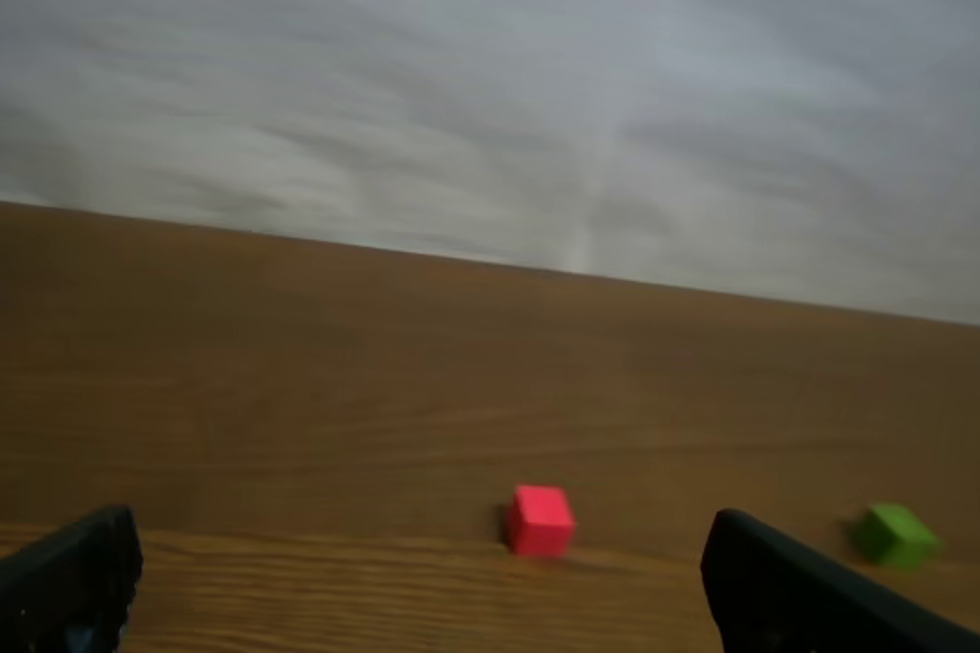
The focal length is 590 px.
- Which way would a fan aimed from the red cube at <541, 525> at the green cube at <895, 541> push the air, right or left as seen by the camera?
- Right
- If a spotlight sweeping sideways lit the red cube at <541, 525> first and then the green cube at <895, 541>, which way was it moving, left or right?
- Right
